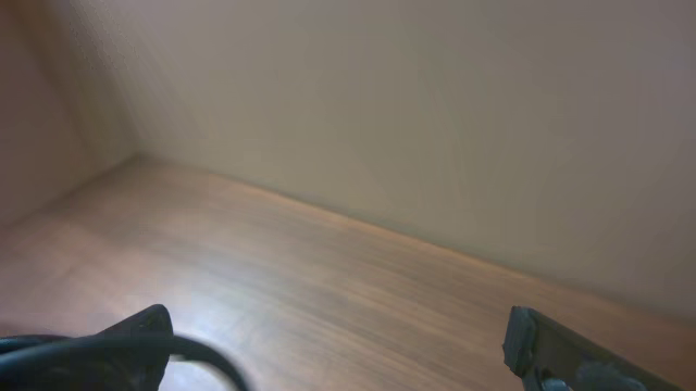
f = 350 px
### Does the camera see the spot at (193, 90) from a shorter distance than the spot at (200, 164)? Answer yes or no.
Yes

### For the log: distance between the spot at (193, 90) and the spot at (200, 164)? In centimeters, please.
21.9

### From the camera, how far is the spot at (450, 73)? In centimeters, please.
49.4

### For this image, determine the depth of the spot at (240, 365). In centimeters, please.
51.1

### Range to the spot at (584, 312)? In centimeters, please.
54.6

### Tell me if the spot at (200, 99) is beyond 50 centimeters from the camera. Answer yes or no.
Yes

